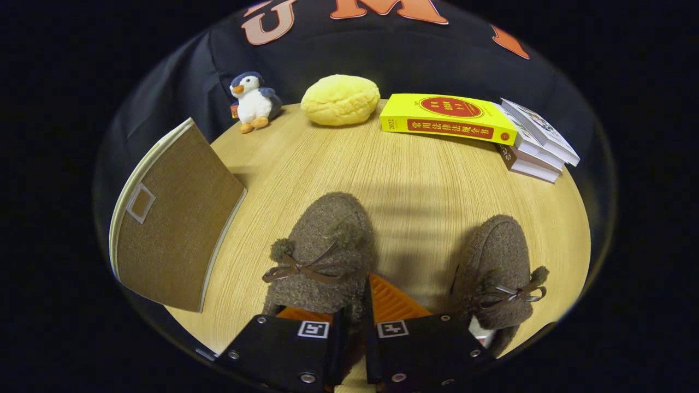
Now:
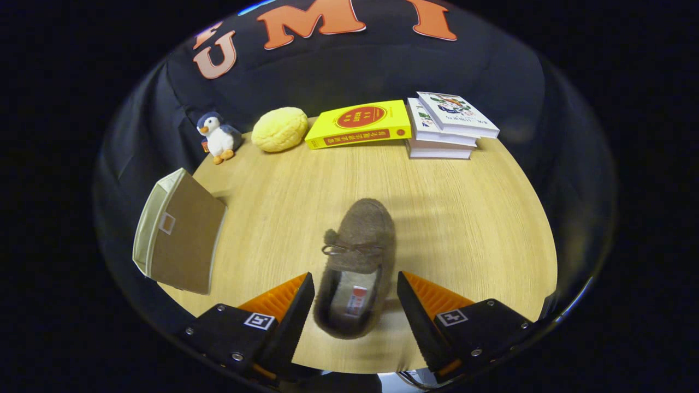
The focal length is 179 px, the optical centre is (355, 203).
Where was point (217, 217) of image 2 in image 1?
[228, 203]
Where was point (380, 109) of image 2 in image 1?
[472, 105]
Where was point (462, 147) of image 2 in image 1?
[553, 169]
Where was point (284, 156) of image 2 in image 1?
[344, 134]
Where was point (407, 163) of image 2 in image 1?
[507, 174]
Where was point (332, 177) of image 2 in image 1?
[424, 173]
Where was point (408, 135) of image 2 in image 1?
[511, 142]
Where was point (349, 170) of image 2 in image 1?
[445, 167]
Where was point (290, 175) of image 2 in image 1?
[356, 159]
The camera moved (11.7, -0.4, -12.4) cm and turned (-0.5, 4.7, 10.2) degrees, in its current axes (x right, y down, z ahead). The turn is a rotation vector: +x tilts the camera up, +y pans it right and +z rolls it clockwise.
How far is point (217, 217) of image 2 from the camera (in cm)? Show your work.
Same point in image 1: (228, 203)
Lens distortion: too large to triangulate
Estimated depth ~ 33.5 cm
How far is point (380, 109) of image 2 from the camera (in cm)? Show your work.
Same point in image 1: (472, 105)
Lens distortion: too large to triangulate
Estimated depth ~ 41.3 cm
